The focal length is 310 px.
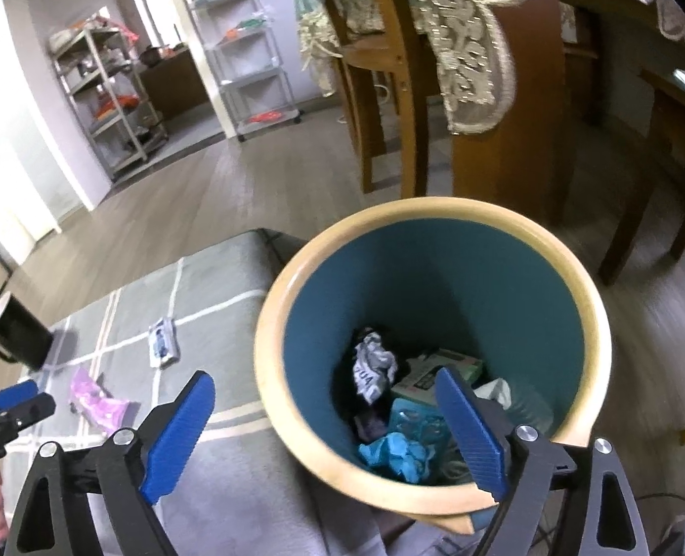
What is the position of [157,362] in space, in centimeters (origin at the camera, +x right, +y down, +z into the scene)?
(-17.8, 8.0, 24.6)

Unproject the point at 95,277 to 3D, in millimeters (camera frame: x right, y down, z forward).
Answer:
(-945, -15, 886)

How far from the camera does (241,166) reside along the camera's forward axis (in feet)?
3.774

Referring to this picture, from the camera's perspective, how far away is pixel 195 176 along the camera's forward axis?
123.3cm

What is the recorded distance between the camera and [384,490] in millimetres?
126

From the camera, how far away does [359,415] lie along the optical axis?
0.310 meters

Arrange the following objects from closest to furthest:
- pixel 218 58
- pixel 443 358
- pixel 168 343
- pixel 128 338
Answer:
pixel 168 343 → pixel 128 338 → pixel 443 358 → pixel 218 58

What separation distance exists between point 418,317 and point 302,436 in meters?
0.252

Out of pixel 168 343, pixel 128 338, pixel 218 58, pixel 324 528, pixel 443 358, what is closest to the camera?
pixel 324 528

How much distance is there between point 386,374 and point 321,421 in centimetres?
11.9

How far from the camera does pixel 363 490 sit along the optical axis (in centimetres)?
12.8

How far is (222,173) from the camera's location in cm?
115.7

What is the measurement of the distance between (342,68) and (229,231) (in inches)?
22.61

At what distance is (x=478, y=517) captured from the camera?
0.107 meters

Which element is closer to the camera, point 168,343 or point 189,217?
point 168,343

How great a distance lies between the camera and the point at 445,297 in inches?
13.63

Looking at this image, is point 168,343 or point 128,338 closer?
point 168,343

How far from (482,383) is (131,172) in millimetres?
2445

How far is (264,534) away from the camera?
0.139 m

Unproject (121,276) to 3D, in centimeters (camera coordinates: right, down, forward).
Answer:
(-73.5, -1.2, 82.6)

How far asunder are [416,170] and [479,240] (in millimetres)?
207

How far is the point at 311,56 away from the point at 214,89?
0.924 m

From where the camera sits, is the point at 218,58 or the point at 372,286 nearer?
the point at 372,286
